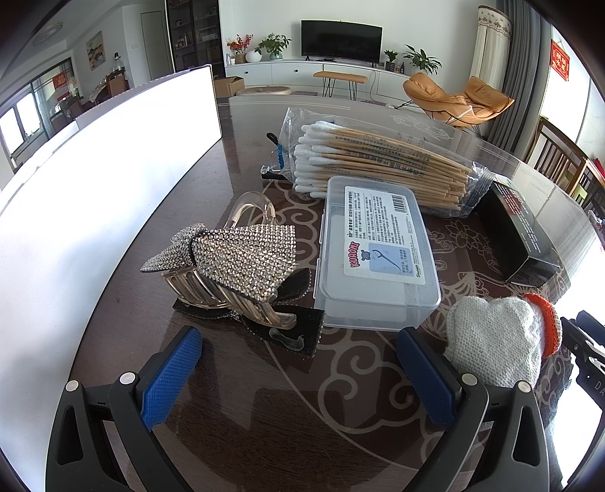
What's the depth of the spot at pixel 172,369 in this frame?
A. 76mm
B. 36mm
A. 76mm
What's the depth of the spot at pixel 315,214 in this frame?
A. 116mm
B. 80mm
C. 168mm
C. 168mm
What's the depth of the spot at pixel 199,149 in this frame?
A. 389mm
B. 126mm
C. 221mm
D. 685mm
C. 221mm
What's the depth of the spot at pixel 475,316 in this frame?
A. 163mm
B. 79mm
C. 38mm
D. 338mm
B. 79mm
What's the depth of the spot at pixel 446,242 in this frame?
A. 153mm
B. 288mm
A. 153mm
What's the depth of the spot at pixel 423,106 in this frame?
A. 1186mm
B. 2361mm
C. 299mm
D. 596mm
A. 1186mm
